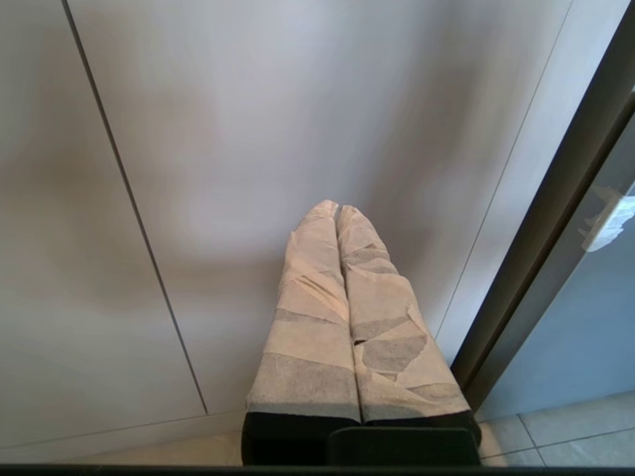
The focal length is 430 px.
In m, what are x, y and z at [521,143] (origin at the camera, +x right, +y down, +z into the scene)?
(0.247, -0.115, 0.544)

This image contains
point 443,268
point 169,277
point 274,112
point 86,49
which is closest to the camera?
point 86,49

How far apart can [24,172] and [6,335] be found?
0.285 meters

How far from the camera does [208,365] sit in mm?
745

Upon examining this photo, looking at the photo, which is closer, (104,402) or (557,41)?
(557,41)

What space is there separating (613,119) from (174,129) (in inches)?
19.50

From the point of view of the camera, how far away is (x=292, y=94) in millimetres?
427

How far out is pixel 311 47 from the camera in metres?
0.401

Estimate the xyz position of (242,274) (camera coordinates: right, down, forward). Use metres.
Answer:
(-0.105, 0.050, 0.597)

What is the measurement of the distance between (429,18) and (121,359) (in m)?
0.631

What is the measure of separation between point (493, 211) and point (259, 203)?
0.332 meters

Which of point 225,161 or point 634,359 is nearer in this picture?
point 225,161

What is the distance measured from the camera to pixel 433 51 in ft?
1.414

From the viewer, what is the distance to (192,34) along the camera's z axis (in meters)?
0.368

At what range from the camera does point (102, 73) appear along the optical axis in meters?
0.369

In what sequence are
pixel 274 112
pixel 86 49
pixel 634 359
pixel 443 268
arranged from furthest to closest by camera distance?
pixel 634 359
pixel 443 268
pixel 274 112
pixel 86 49

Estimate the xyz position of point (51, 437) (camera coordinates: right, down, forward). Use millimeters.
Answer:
(-513, 384, 803)

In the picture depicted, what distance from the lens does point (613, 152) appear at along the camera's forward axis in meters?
0.532

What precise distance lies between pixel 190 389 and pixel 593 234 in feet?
2.247

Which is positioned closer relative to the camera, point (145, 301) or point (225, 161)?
point (225, 161)

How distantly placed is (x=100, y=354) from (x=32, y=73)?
44.2cm

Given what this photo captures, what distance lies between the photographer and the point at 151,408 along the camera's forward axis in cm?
80.9

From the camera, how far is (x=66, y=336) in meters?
0.602
